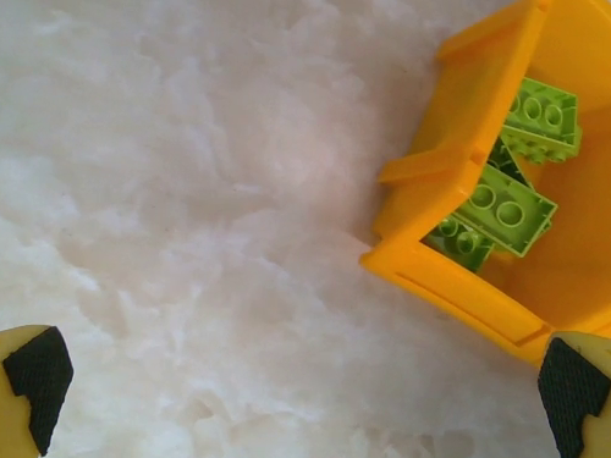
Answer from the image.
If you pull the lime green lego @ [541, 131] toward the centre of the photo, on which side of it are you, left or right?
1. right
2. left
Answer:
2
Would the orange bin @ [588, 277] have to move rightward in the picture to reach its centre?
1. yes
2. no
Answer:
2
